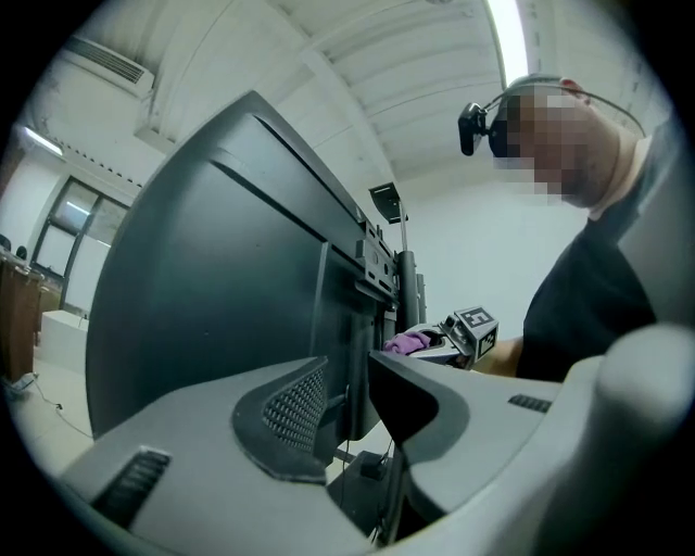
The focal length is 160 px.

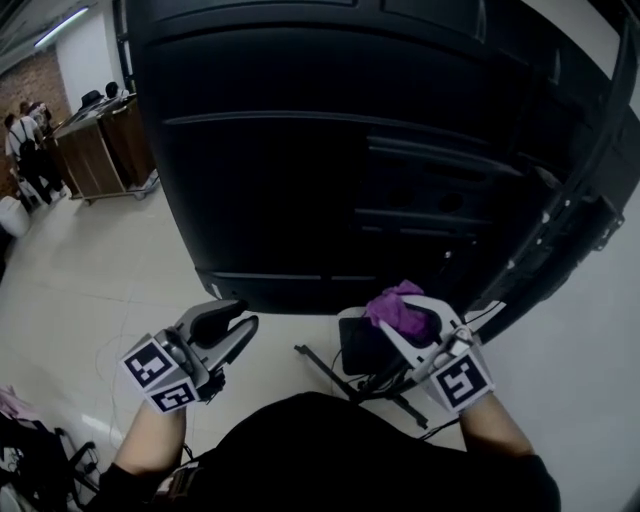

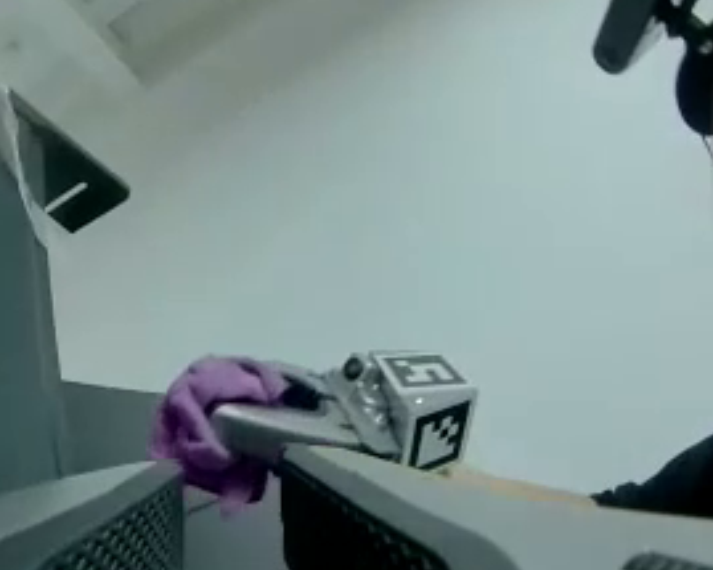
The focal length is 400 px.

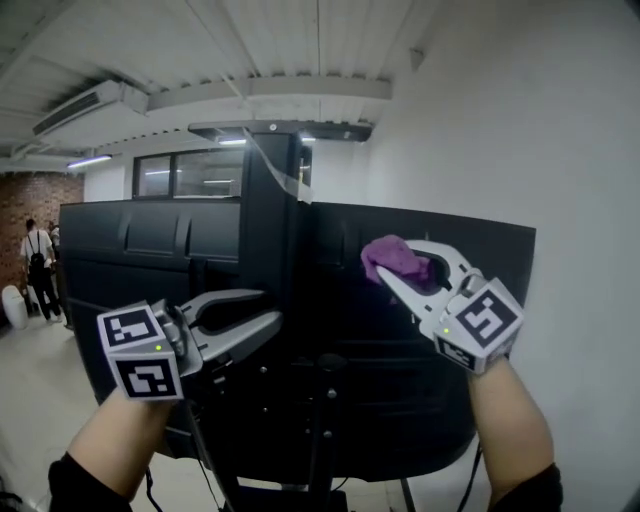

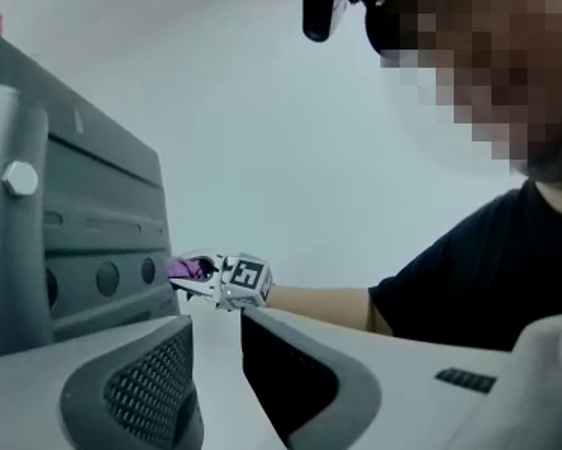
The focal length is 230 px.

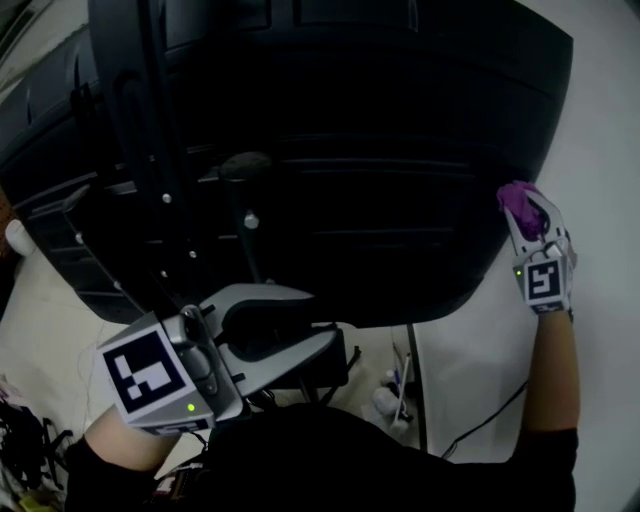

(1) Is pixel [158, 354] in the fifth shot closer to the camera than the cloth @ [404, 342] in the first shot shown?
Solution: yes
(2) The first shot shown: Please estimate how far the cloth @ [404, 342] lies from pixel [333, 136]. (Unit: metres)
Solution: 1.783
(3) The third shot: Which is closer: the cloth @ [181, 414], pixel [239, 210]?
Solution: cloth @ [181, 414]
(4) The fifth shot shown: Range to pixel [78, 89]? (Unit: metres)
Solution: 0.757
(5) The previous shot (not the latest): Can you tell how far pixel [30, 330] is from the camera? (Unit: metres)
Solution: 0.055
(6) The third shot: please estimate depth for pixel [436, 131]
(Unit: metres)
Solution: 1.065
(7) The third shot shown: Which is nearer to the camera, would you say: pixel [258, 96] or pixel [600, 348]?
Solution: pixel [600, 348]
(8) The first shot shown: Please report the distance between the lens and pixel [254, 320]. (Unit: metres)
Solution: 0.181
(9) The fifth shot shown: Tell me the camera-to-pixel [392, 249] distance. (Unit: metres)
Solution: 0.812
